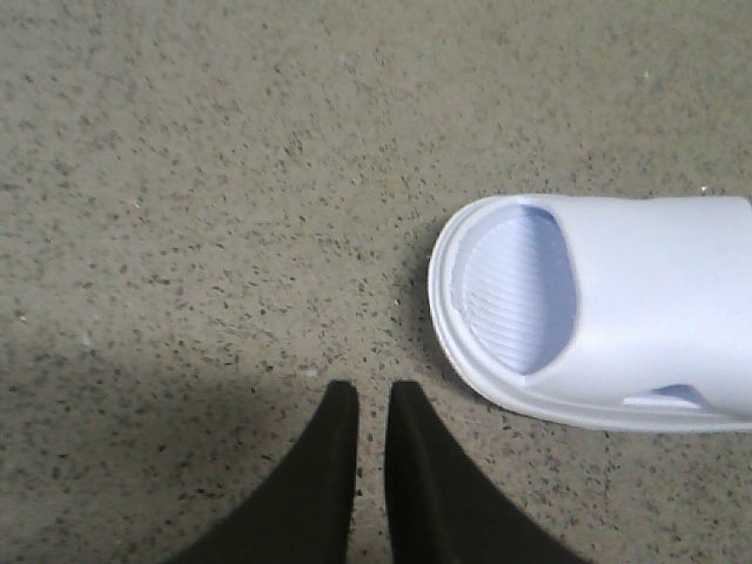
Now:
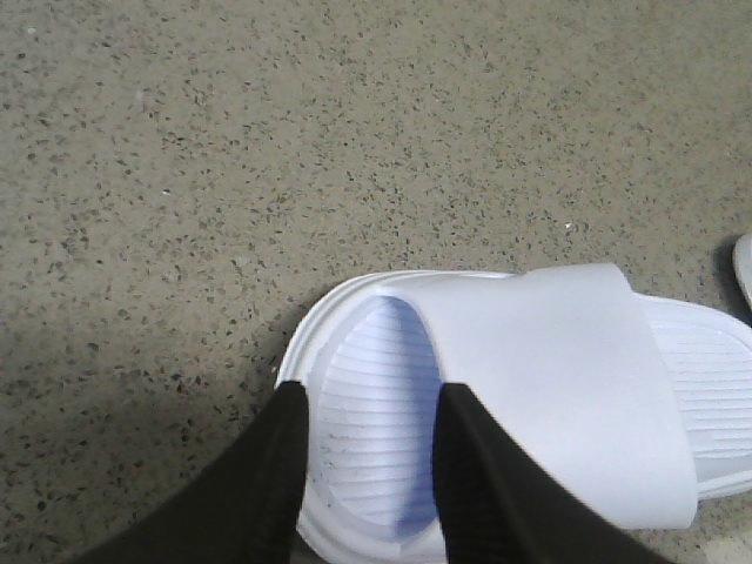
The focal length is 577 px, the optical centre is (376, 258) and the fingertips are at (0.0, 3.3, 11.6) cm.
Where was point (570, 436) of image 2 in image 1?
[684, 311]
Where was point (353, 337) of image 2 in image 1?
[495, 232]
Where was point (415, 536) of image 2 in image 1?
[537, 372]
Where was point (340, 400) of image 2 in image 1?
[481, 273]
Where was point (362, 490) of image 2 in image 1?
[496, 338]
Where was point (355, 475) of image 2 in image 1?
[490, 327]
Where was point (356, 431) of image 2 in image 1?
[493, 299]
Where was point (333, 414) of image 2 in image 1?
[475, 281]
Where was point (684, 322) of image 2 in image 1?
out of view
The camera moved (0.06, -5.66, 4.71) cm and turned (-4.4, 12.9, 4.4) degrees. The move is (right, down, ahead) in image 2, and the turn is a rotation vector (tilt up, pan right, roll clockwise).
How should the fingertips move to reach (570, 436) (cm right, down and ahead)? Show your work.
In image 1: (684, 311)
Lens distortion: small
Corrected for the turn = (684, 311) rotated by (4.4, -12.9, -4.4) degrees = (533, 247)
Shift in y = 247 − 436 = -189 px
Pixels from centre = 247 − 258 = -11 px
Depth = (focal length × move down − pixels from centre × move ahead) / shift = (577 × (-5.66) − (-11) × 4.71) / (-189) = (-3265.82 − (-51.81)) / (-189) = -3214.01 / (-189) = 17.0 cm
Right of the camera = (x − centre x) × depth / focal length = (570 − 376) × 17.0 / 577 = 5.7 cm
Down from the camera = (y − centre y) × depth / focal length = (436 − 258) × 17.0 / 577 = 5.2 cm
Offset = (right, down, depth) − fingertips = (5.7, 5.2, 17.0) − (0.0, 3.3, 11.6) = (5.7, 1.9, 5.4) cm
If I closed now, would that point be between the fingertips? no
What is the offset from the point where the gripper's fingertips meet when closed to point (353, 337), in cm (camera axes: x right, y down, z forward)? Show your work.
In image 1: (495, 232)
Lens distortion: small
Corrected for the turn = (495, 232) rotated by (4.4, -12.9, -4.4) degrees = (360, 184)
Shift in y = 184 − 337 = -153 px
Pixels from centre = 184 − 258 = -74 px
Depth = (focal length × move down − pixels from centre × move ahead) / shift = (577 × (-5.66) − (-74) × 4.71) / (-153) = (-3265.82 − (-348.54)) / (-153) = -2917.28 / (-153) = 19.1 cm
Right of the camera = (x − centre x) × depth / focal length = (353 − 376) × 19.1 / 577 = -0.8 cm
Down from the camera = (y − centre y) × depth / focal length = (337 − 258) × 19.1 / 577 = 2.6 cm
Offset = (right, down, depth) − fingertips = (-0.8, 2.6, 19.1) − (0.0, 3.3, 11.6) = (-0.8, -0.7, 7.5) cm
If I closed now, would that point be between the fingertips? no
